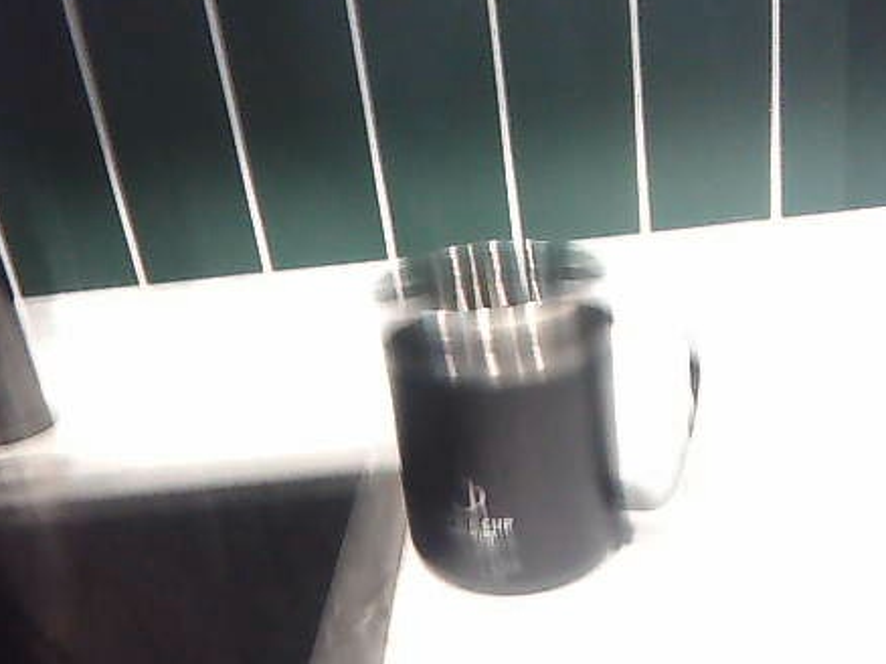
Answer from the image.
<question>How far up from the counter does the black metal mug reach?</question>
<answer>Approximately 108 millimeters.</answer>
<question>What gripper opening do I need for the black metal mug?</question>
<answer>Approximately 75 millimeters.</answer>
